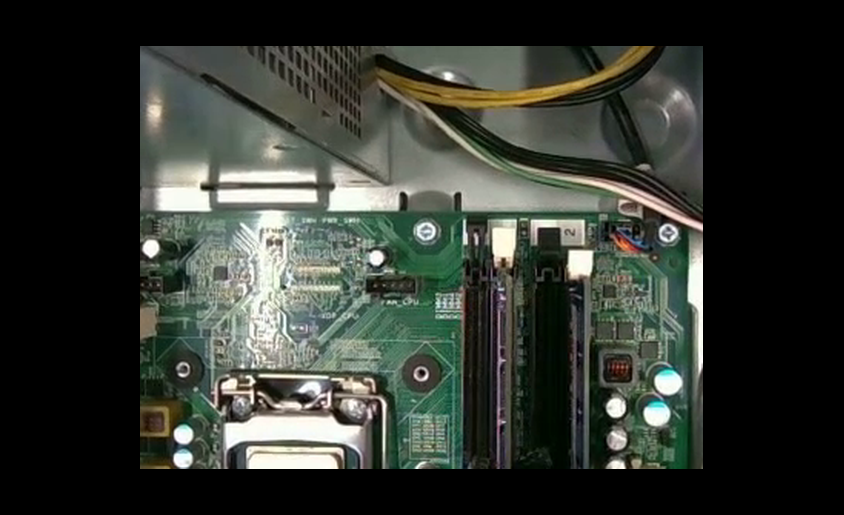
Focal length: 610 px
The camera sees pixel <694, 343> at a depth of 184 mm.
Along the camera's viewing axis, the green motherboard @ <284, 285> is 193 mm out.
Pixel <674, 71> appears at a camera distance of 185 mm.
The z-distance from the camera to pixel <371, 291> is 189 mm.
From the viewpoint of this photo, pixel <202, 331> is 196 mm away.
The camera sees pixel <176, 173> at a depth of 168 mm.
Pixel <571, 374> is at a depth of 169 mm.
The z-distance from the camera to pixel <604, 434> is 171 mm.
